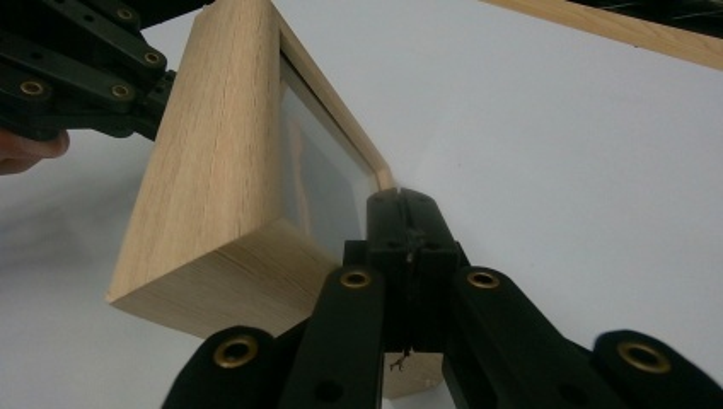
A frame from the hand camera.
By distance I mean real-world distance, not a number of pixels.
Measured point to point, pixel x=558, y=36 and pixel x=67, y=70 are 0.352 m apart.
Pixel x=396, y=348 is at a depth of 0.081 m.
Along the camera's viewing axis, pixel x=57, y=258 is 0.213 m out.
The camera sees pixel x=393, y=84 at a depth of 0.297 m.
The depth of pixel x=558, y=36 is 0.322 m.
